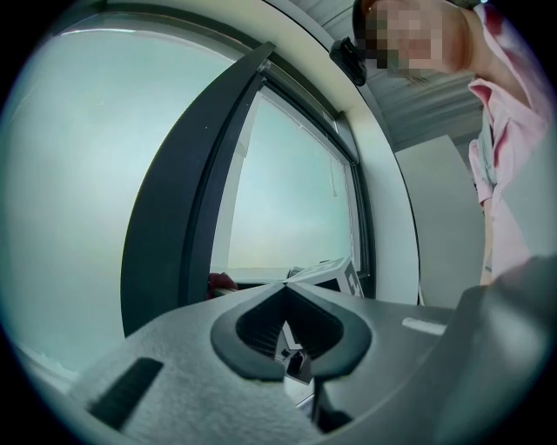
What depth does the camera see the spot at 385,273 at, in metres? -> 0.623
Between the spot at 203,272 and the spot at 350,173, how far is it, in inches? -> 38.8
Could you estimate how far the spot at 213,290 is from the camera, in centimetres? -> 17.3
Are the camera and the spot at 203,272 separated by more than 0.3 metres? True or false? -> false
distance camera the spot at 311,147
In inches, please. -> 25.0
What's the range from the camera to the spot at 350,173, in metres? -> 0.839
